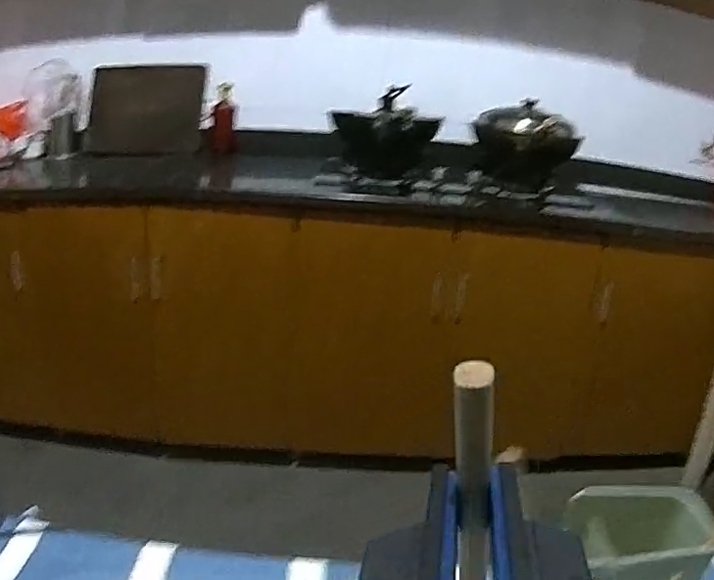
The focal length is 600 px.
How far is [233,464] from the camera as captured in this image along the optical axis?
1.65 meters

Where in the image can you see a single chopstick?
[473,531]

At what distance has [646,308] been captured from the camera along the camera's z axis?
1459 mm

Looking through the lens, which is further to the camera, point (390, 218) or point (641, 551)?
point (390, 218)

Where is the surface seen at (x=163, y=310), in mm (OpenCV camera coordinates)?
(-503, 46, 1497)

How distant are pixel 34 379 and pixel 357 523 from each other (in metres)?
1.02

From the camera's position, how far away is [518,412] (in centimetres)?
157.5

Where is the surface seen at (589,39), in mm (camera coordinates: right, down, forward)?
(737, -857, 1782)

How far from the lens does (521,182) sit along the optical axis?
1623mm

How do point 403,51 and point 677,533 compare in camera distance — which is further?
point 403,51

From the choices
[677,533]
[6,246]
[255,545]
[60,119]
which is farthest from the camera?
[60,119]

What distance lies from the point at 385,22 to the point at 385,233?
2.673 ft

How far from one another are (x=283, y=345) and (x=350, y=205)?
394 millimetres

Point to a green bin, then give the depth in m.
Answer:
(638, 541), 0.348 m

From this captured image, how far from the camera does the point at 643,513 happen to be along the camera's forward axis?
34.5 cm

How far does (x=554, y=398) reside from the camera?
1560mm

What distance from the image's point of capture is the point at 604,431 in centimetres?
159.7

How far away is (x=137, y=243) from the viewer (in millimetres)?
1442

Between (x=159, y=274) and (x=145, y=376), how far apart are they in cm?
29.6
